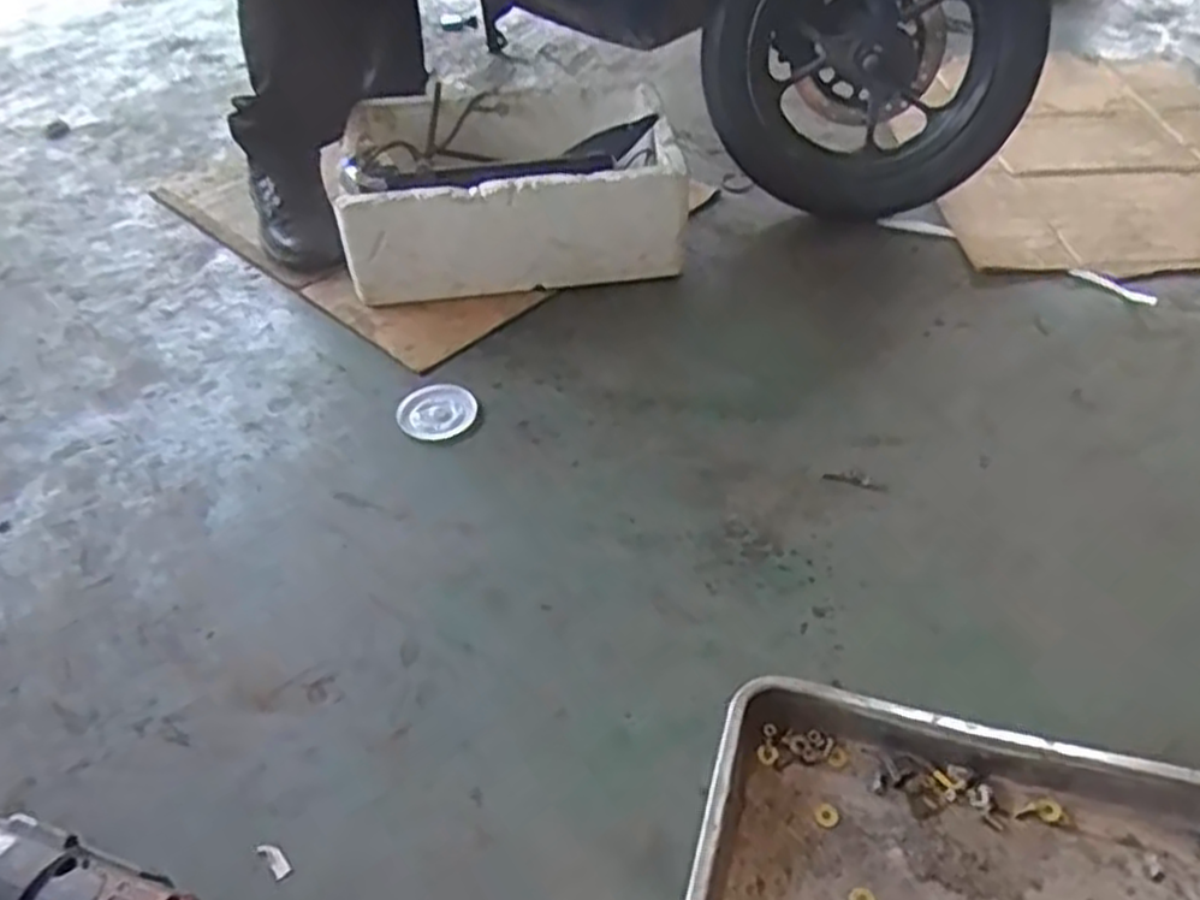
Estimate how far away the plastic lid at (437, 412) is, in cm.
107.6
